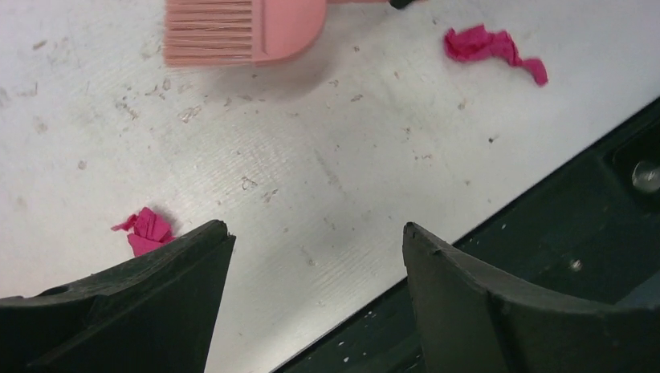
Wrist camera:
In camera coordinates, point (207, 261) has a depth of 12.1 centimeters.
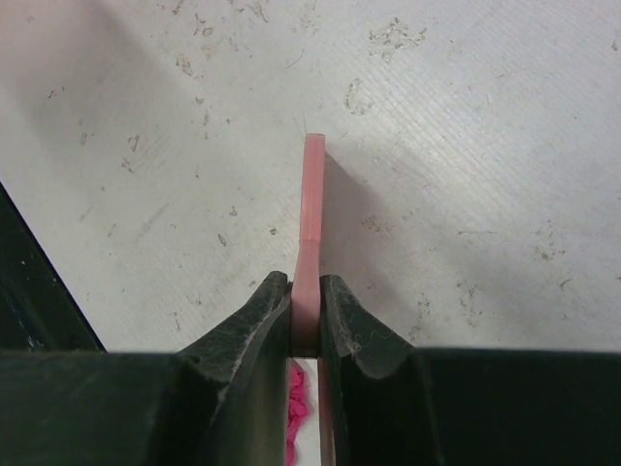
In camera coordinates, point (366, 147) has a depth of 28.9 centimeters.
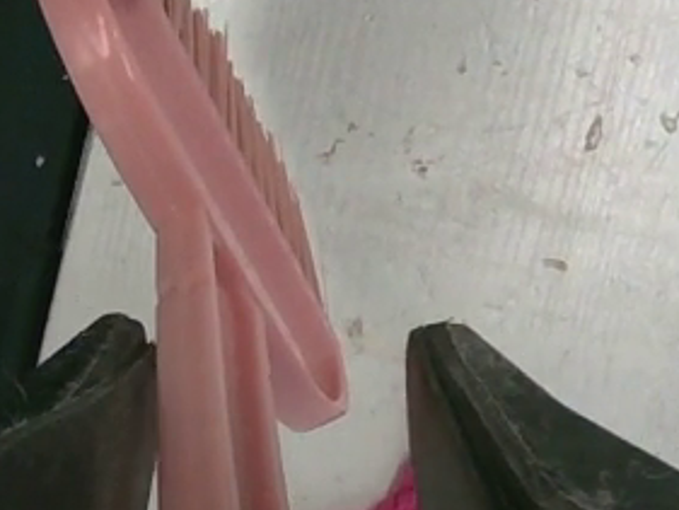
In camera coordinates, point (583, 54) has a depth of 33.0 centimeters.
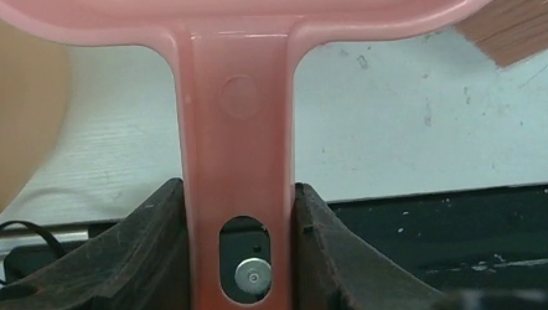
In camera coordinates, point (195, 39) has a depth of 11.4 centimeters.
